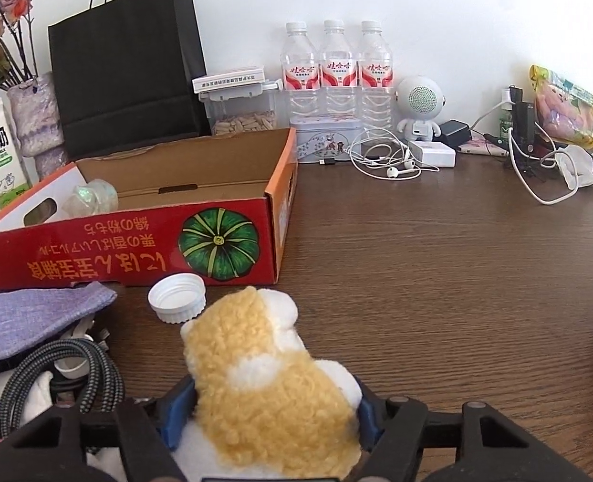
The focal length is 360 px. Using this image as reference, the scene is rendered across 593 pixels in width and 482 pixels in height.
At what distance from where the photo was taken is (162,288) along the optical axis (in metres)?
0.242

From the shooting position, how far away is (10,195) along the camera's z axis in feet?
1.673

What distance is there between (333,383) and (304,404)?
1.3cm

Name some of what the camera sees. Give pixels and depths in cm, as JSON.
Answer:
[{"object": "box", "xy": [128, 255], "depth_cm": 25.4}, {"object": "fluffy yellow-and-white plush toy", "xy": [266, 383], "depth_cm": 10.5}, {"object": "white cap", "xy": [177, 298], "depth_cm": 23.2}]

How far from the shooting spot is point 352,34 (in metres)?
0.533

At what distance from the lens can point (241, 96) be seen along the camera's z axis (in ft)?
1.586

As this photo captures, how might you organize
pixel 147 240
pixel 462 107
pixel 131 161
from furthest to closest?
pixel 462 107
pixel 131 161
pixel 147 240

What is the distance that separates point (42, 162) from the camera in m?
0.540

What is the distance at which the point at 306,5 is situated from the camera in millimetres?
520

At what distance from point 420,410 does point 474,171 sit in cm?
49.3

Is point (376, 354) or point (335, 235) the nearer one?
point (376, 354)

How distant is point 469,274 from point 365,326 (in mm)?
109

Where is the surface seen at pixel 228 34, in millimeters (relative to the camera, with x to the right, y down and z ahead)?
(-111, -373, 546)

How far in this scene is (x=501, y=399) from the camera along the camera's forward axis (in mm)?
160

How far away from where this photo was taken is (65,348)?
168 mm

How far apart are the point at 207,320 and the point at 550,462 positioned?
0.411ft

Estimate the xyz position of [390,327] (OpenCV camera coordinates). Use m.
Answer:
(0.061, 0.054, 0.217)

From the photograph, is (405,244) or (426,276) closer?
(426,276)
